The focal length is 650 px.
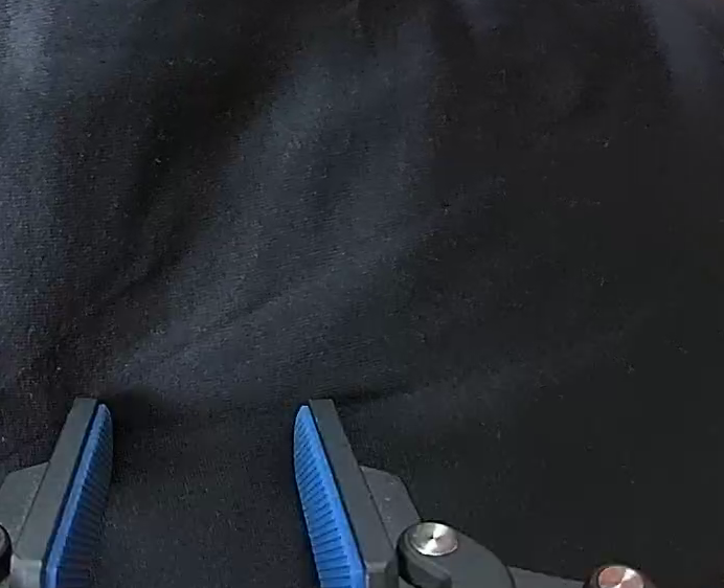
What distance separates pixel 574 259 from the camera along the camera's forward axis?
0.488 ft

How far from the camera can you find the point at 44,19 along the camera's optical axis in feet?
0.382

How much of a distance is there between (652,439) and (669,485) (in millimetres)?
14

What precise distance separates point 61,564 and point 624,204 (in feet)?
0.486

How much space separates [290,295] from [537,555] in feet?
0.261

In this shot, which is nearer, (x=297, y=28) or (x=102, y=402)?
(x=102, y=402)

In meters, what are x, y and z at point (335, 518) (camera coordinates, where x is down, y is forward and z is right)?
(0.032, 0.089, -0.003)

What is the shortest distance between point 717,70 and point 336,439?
0.180 metres

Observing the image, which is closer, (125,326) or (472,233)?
(125,326)

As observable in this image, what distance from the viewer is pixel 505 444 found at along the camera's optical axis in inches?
5.29

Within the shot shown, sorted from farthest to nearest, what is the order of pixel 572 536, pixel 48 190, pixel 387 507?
pixel 572 536, pixel 48 190, pixel 387 507

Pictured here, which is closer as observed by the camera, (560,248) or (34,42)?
(34,42)

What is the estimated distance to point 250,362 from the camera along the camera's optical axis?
4.79 inches

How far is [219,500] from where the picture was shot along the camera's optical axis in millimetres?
116

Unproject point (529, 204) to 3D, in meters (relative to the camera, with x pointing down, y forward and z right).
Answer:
(-0.020, 0.148, 0.040)

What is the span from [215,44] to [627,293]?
4.51 inches

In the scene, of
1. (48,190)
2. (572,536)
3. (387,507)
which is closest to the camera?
(387,507)

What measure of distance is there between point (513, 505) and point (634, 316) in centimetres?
5.6

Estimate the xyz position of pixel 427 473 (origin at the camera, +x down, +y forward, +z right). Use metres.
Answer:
(0.036, 0.128, 0.014)

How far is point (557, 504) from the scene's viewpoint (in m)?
0.135

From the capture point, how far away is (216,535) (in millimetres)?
114

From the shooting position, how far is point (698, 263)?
0.163 meters

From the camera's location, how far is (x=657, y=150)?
0.167 metres
